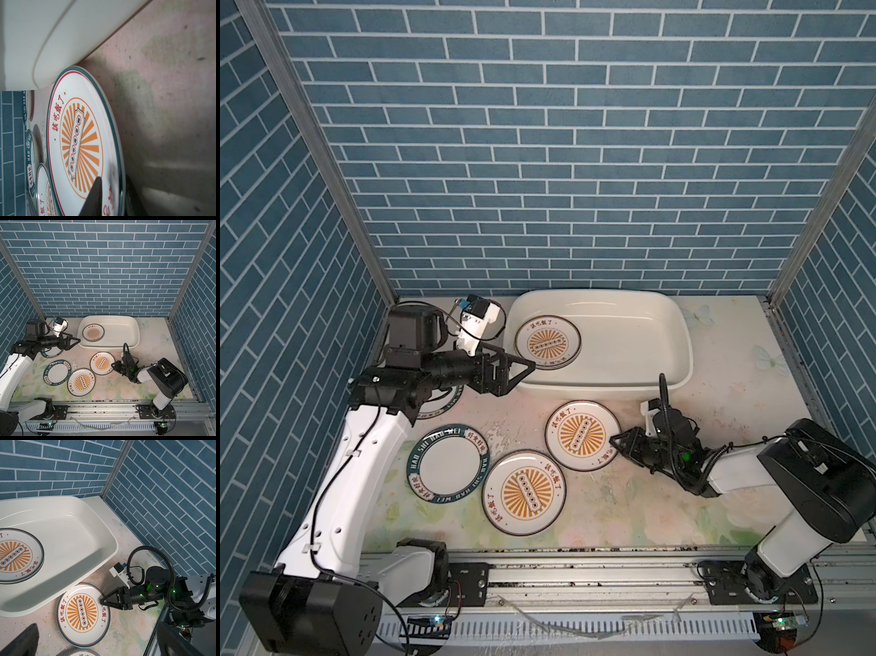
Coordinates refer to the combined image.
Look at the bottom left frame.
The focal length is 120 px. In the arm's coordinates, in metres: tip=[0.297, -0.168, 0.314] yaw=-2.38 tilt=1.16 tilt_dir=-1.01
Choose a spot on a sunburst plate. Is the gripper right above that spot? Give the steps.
Sunburst plate: pixel (83, 614)
Where the gripper would land: (46, 649)
Error right in the picture ≈ 0.094 m
Error up in the picture ≈ 0.087 m
Picture right, in the arm's axes = (cos(yaw), sin(yaw)) = (cos(-2.38), sin(-2.38)) = (-0.724, -0.690)
Picture up, in the arm's axes = (-sin(yaw), cos(yaw)) = (0.690, -0.724)
Move = error right × picture right + error up × picture up = 0.094 × (-0.724, -0.690) + 0.087 × (0.690, -0.724) = (-0.008, -0.128) m
New position = tip + move = (0.297, -0.168) + (-0.008, -0.128) = (0.289, -0.296) m
Length of the move = √((-0.008)² + (-0.128)²) = 0.128 m
Lined up (within 0.02 m)? 0.128 ≥ 0.02, so no
